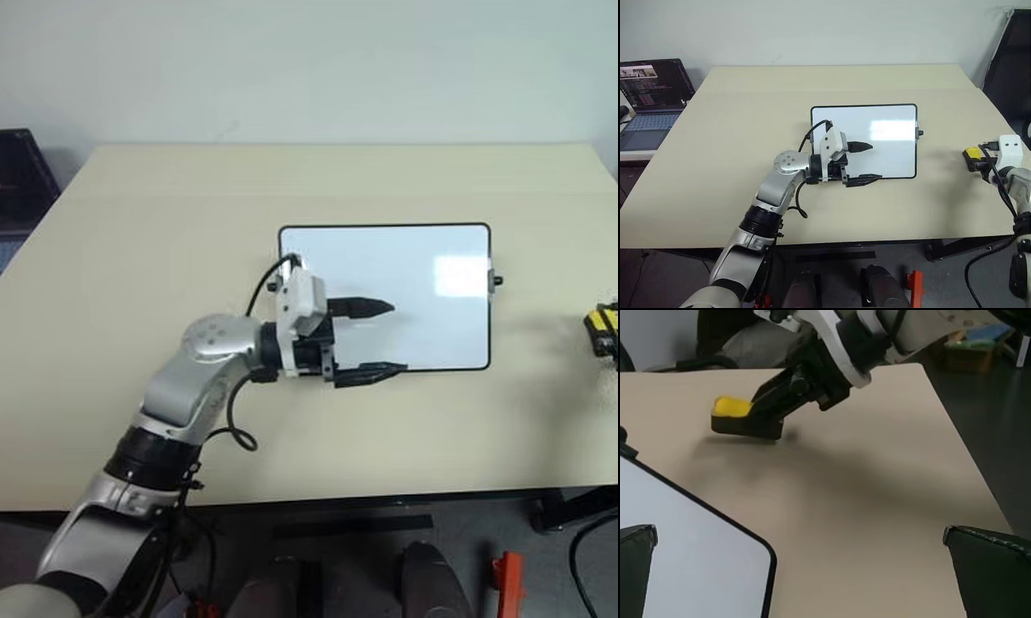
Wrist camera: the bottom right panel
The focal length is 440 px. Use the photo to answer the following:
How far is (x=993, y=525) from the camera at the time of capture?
324 millimetres

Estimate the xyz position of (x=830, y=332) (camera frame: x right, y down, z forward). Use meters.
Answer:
(0.002, -0.101, 0.350)

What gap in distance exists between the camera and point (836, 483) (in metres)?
0.36

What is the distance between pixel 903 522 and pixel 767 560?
0.347 feet

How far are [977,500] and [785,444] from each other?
0.17 m

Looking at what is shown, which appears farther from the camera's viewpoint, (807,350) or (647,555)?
(807,350)

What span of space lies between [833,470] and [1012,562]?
29.9 cm

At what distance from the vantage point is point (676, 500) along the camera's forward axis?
0.835 feet

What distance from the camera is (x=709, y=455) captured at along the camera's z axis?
0.40 m

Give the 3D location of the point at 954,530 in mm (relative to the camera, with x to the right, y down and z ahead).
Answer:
(30, 16, 106)

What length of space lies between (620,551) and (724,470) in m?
0.31

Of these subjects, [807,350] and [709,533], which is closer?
[709,533]

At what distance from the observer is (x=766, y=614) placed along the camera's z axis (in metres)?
0.24

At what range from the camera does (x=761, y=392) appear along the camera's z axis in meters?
0.41

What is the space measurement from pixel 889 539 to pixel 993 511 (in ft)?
0.29

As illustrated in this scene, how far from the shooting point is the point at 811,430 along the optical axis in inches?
17.40

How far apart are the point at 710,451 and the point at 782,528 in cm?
13.9

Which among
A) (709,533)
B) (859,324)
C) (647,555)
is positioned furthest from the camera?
(859,324)

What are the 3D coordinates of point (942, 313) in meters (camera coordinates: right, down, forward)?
(0.081, -0.106, 0.332)

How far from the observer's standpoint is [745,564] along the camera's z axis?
0.25 m

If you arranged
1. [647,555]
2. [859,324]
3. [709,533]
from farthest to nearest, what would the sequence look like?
1. [859,324]
2. [709,533]
3. [647,555]

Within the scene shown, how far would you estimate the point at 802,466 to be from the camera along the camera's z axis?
38.6cm
